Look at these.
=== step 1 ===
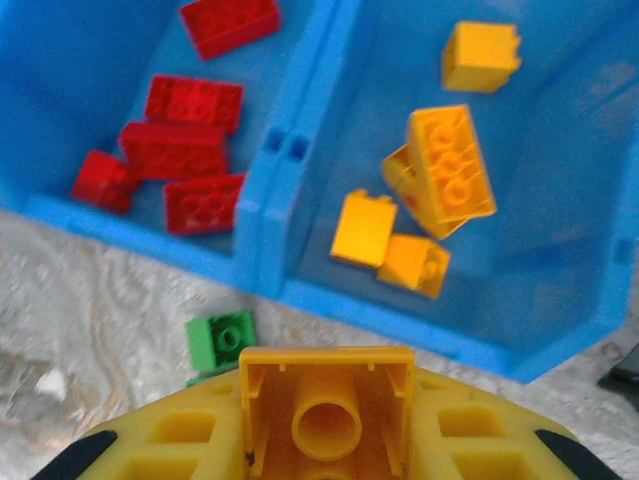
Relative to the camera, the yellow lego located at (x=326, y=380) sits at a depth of 7.2 centimeters.
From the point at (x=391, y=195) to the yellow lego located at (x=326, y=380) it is 21.2 centimeters.
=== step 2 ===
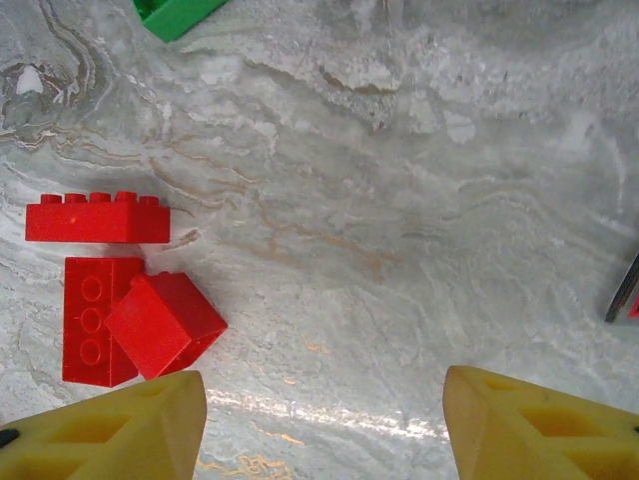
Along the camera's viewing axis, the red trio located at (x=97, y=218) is 18.4 centimeters out.
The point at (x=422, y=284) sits 17.3 centimeters from the camera.
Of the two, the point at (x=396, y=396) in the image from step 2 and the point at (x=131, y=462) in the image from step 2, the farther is the point at (x=396, y=396) in the image from step 2.
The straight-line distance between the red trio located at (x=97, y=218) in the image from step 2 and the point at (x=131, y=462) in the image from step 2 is 15.2 centimeters.
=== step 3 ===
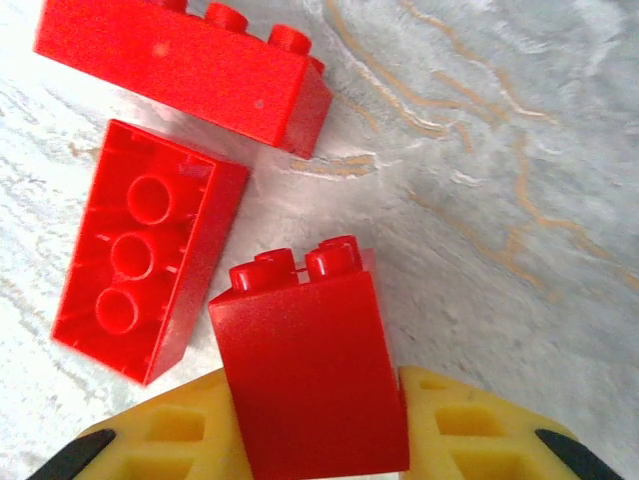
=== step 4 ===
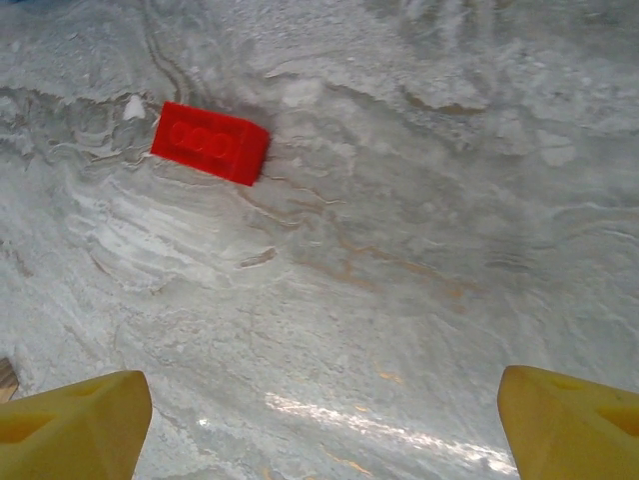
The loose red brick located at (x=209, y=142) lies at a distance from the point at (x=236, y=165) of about 2.2 centimeters.
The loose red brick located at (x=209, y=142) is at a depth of 20.6 centimeters.
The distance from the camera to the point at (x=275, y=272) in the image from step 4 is 20.9 centimeters.
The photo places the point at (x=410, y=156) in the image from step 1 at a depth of 23.2 centimeters.
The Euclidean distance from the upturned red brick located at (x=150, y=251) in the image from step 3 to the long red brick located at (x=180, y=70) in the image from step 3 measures 4.5 centimeters.
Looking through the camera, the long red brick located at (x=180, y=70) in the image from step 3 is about 8.3 centimeters away.
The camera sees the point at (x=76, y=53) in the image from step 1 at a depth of 22.0 centimeters.
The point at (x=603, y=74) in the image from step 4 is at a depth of 14.8 centimeters.
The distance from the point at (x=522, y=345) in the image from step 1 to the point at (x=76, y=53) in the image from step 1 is 29.2 centimeters.
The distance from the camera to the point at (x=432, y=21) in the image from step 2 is 17.4 centimeters.
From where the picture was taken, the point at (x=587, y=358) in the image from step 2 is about 15.4 centimeters away.
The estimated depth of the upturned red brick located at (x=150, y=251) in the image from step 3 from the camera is 10.0 centimeters.
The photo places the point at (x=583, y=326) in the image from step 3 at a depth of 10.2 centimeters.
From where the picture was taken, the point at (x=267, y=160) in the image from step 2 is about 19.5 centimeters away.
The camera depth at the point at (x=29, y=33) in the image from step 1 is 18.9 centimeters.
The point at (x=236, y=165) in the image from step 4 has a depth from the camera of 19.8 centimeters.
